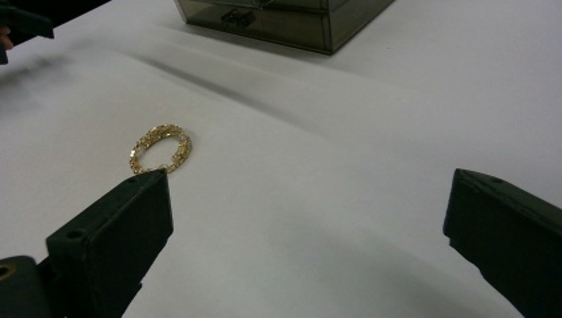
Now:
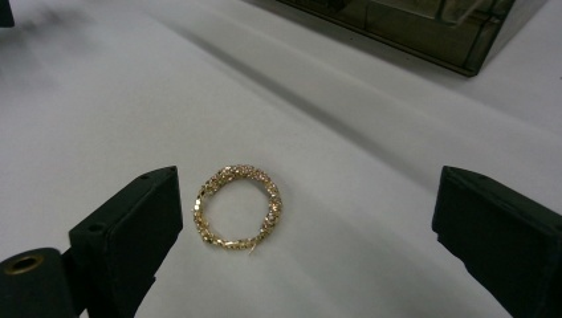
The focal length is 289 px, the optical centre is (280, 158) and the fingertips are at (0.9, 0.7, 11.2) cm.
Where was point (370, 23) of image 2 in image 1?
[268, 32]
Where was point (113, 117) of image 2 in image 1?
[82, 118]
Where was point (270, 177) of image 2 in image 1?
[185, 131]
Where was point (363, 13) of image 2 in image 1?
[261, 26]
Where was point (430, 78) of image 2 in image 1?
[306, 60]
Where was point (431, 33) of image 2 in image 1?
[302, 31]
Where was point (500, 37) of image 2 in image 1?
[336, 23]
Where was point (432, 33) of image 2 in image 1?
[303, 31]
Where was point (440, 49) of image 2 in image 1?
[309, 40]
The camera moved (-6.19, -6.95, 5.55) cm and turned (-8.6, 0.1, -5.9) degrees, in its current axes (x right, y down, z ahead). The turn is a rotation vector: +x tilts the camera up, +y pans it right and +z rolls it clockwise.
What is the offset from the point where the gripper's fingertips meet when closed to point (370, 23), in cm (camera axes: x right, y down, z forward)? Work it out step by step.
Same point in image 1: (268, 32)
Lens distortion: small
Corrected for the turn = (268, 32) rotated by (8.6, -0.1, 5.9) degrees = (283, -24)
Parallax in x = 283 - 370 = -87 px
Pixels from centre = 283 - 280 = 3 px
Depth = (focal length · move right - pixels from centre · move ahead) / parallax = (289 · (-6.19) - 3 · 5.55) / (-87) = (-1788.91 - 16.65) / (-87) = -1805.56 / (-87) = 20.8 cm
Right of the camera = (x - centre x) · depth / focal length = (370 - 280) · 20.8 / 289 = 6.5 cm
Down from the camera = (y - centre y) · depth / focal length = (23 - 158) · 20.8 / 289 = -9.7 cm
From the fingertips = (right, down, depth) - fingertips = (6.5, -9.7, 20.8) - (0.9, 0.7, 11.2) = (5.6, -10.4, 9.6) cm
Between the fingers? no
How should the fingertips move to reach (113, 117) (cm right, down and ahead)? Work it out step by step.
Same point in image 1: (82, 118)
Lens distortion: small
Corrected for the turn = (82, 118) rotated by (8.6, -0.1, 5.9) degrees = (81, 51)
Parallax in y = 51 - 117 = -66 px
Pixels from centre = 51 - 158 = -107 px
Depth = (focal length · move down - pixels from centre · move ahead) / parallax = (289 · (-6.95) - (-107) · 5.55) / (-66) = (-2008.55 - (-593.85)) / (-66) = -1414.7 / (-66) = 21.4 cm
Right of the camera = (x - centre x) · depth / focal length = (113 - 280) · 21.4 / 289 = -12.4 cm
Down from the camera = (y - centre y) · depth / focal length = (117 - 158) · 21.4 / 289 = -3.0 cm
From the fingertips = (right, down, depth) - fingertips = (-12.4, -3.0, 21.4) - (0.9, 0.7, 11.2) = (-13.3, -3.7, 10.2) cm
Between the fingers? no
